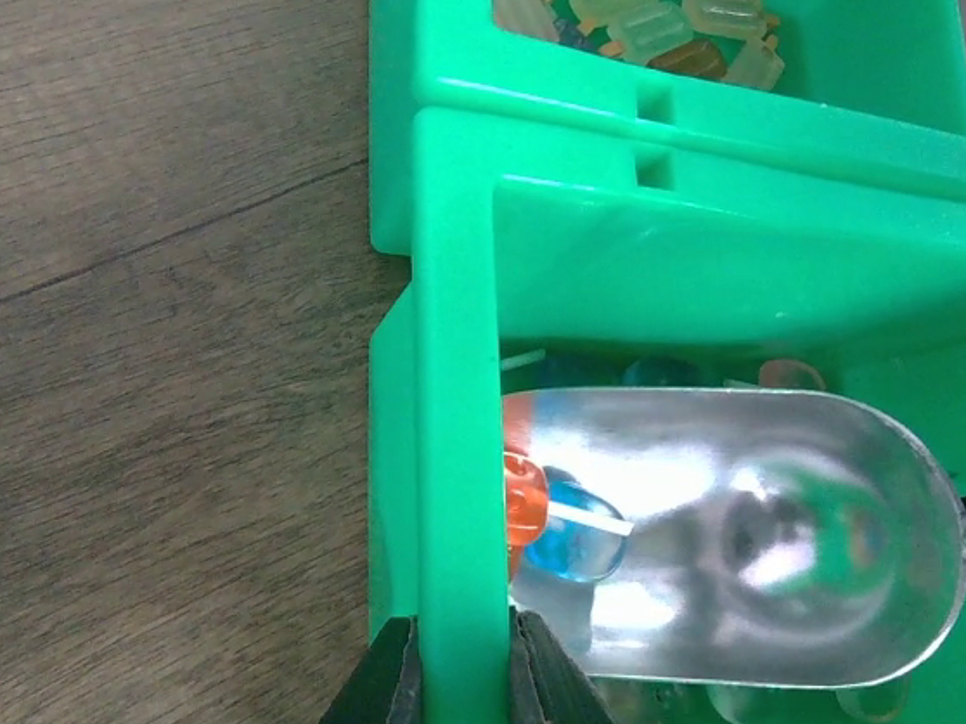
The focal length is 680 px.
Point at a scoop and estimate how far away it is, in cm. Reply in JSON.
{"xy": [804, 541], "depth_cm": 14.3}
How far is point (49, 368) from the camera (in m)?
0.14
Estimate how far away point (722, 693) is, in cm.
17.4
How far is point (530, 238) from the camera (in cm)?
11.8
